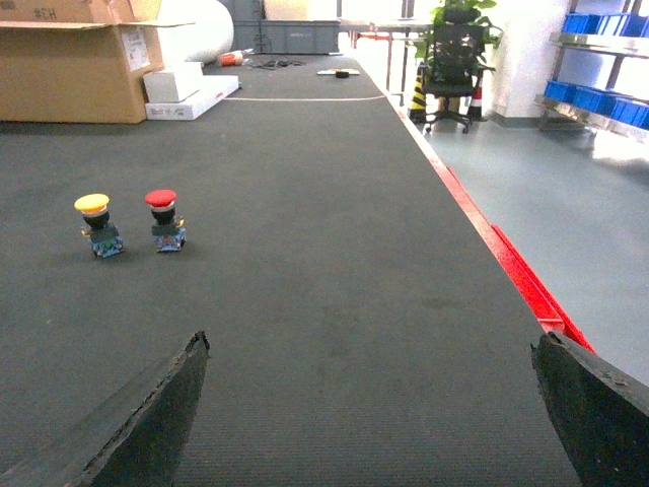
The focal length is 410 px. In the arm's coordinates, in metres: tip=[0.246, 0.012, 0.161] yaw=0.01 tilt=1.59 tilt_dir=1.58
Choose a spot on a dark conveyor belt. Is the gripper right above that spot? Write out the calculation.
Dark conveyor belt: pixel (370, 334)
Going straight down, the gripper lands: below the picture
Offset right in the picture: about 0.028 m
Offset up in the picture: about 0.249 m
Picture right, in the arm's axes = (cos(yaw), sin(yaw)) = (cos(0.01), sin(0.01)) = (1.000, 0.010)
Picture up, in the arm's axes = (-sin(yaw), cos(yaw)) = (-0.010, 1.000)
Move = offset right * picture right + offset up * picture up = 0.028 * (1.000, 0.010) + 0.249 * (-0.010, 1.000) = (0.026, 0.249) m
Goal = tip + move = (0.246, 0.012) + (0.026, 0.249) = (0.272, 0.261) m
Length of the move = sqrt(0.026^2 + 0.249^2) = 0.250 m
Lined up (within 0.02 m)? 0.250 >= 0.02, so no
